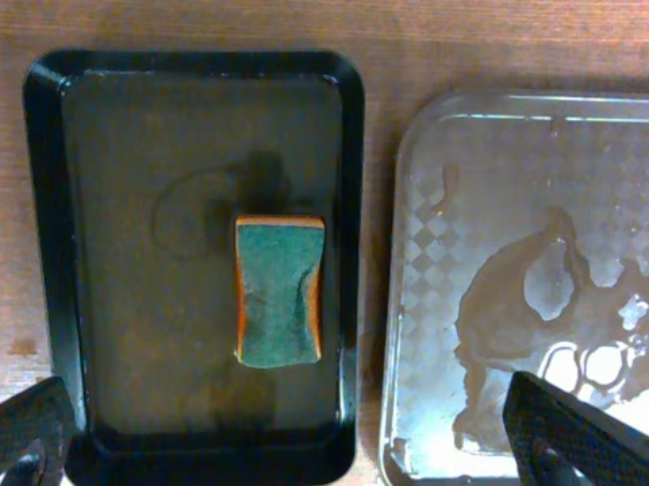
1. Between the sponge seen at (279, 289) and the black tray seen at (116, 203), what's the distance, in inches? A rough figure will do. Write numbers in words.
Five inches
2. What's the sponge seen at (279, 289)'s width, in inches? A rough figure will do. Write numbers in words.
Two inches
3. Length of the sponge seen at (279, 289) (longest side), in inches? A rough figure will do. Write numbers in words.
Four inches
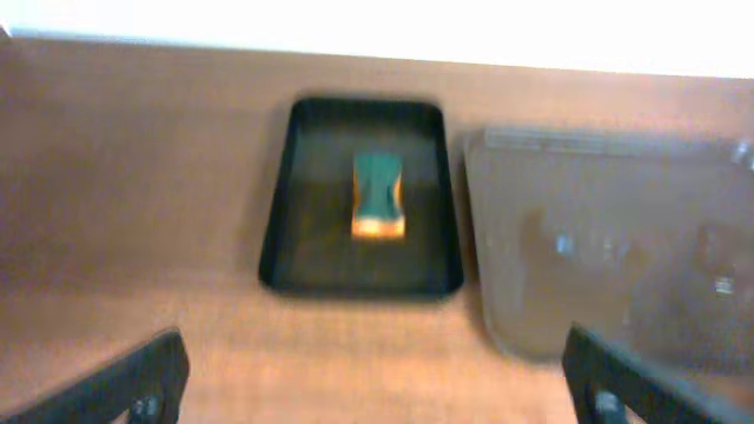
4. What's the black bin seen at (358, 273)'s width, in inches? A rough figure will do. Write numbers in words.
Eight inches
